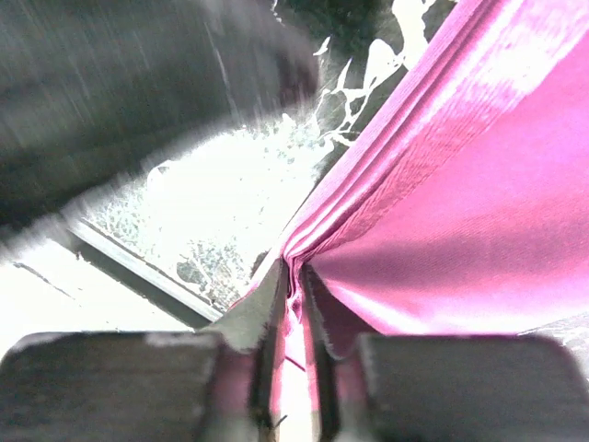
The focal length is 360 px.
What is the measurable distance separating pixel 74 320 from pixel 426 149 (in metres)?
0.323

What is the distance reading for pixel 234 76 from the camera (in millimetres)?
73

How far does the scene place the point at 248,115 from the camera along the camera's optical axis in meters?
0.081

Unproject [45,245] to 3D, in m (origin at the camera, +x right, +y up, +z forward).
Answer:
(-0.167, -0.014, 0.235)

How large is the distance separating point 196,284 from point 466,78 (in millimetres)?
162

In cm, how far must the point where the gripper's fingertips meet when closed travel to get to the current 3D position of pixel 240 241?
2.9

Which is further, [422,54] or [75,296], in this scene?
[75,296]

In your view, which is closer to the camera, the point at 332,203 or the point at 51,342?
the point at 51,342

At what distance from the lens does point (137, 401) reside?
0.030 meters

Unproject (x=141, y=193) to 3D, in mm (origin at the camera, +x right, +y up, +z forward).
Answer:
(-72, 14, 165)

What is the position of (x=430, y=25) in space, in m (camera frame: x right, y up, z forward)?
(0.031, 0.047, 0.084)

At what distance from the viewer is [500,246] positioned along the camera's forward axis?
4.29 inches

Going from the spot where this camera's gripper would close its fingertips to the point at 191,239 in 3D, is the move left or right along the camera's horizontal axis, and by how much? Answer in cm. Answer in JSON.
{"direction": "left", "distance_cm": 4.9}

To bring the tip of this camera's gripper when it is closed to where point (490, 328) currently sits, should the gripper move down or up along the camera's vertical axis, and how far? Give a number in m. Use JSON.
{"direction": "down", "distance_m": 0.018}

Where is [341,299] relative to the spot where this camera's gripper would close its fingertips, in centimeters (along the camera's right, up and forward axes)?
(2.0, -1.1, -0.1)

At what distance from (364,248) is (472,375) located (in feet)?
0.334

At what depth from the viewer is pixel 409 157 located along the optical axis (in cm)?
10.3

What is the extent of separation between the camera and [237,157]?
0.431 feet

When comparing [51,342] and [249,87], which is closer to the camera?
[51,342]

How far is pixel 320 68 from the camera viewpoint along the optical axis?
0.100m

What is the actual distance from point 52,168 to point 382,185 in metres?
0.085

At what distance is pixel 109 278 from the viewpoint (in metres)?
0.232

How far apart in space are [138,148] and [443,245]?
9.4 centimetres

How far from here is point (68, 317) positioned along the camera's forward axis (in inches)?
11.95

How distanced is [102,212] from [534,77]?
19.1 cm

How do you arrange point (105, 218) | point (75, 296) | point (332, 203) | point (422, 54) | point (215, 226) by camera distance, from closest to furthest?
point (422, 54), point (332, 203), point (215, 226), point (105, 218), point (75, 296)

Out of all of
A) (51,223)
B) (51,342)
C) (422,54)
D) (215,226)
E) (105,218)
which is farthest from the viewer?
(105,218)
